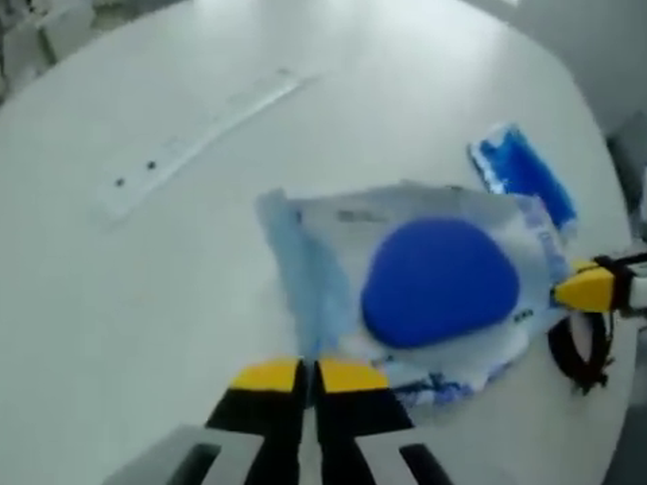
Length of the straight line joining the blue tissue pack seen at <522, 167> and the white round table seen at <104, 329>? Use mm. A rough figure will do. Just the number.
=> 388
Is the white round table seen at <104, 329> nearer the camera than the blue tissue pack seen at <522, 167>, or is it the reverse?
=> white round table
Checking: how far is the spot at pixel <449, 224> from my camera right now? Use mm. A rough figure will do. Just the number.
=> 171
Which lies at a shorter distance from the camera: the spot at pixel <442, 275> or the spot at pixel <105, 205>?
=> spot at pixel <442, 275>
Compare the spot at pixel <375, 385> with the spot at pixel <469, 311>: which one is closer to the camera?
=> spot at pixel <375, 385>
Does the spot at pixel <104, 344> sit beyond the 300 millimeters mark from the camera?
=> No
